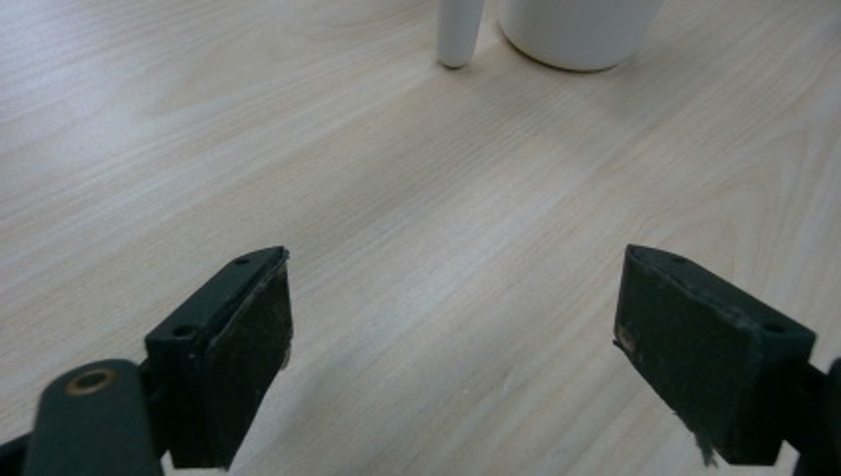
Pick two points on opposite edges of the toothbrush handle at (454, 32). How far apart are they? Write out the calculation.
True size: about 1.7 cm
Endpoints: (439, 32), (477, 34)
Size in pixels = sqrt((477 - 439)^2 + (34 - 32)^2) = 38 px
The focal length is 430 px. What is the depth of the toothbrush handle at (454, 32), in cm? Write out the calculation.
Distance from the camera = focal length * true size / size in pixels = 430 * 1.7 / 38 = 19.2 cm
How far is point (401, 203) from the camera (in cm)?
15.5
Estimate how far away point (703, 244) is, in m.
0.154
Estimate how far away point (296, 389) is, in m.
0.118
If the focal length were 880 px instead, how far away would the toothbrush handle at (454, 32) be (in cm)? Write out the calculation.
Distance from the camera = focal length * true size / size in pixels = 880 * 1.7 / 38 = 39.4 cm
